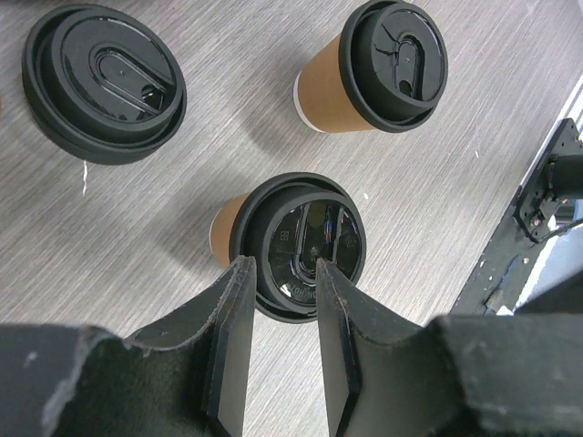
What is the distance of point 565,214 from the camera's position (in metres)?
0.555

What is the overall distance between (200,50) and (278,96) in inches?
2.76

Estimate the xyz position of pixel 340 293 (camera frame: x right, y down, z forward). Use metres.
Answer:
(0.014, 0.021, 0.101)

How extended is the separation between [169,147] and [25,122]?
8.6cm

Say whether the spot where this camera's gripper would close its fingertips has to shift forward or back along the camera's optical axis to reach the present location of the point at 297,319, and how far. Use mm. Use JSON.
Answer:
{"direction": "forward", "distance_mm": 62}

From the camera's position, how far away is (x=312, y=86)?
10.68 inches

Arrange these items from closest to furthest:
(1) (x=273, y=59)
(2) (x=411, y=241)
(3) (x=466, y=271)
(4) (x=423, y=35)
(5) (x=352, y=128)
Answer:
1. (4) (x=423, y=35)
2. (5) (x=352, y=128)
3. (1) (x=273, y=59)
4. (2) (x=411, y=241)
5. (3) (x=466, y=271)

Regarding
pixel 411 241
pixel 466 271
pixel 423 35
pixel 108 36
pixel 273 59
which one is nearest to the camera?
pixel 108 36

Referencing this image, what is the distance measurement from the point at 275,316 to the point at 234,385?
112 millimetres

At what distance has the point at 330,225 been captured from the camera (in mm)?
209

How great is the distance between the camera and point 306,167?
1.043ft

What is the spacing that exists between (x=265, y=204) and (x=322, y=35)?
0.678ft

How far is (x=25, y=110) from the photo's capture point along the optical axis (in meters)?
0.216

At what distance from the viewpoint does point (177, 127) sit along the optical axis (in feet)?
0.764

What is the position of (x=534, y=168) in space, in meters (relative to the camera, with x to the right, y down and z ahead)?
(0.347, -0.074, 0.508)

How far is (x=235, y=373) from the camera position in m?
0.093

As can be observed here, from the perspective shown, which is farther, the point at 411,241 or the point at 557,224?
the point at 557,224

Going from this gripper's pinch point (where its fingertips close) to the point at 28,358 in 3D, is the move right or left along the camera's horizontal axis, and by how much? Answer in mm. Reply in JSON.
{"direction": "left", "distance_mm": 21}

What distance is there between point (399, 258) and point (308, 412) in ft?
0.583

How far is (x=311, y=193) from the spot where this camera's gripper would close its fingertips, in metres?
0.058

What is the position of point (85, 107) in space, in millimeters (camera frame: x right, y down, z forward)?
(-109, -59, 187)

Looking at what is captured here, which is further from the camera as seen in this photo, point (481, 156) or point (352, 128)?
point (481, 156)

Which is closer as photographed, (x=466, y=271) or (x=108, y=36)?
(x=108, y=36)

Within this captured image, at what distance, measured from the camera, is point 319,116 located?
0.285 metres

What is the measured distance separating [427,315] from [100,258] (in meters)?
0.339

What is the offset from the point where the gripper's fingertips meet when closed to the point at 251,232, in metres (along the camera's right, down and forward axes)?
(-0.018, -0.012, 0.041)

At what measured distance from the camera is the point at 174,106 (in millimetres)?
214
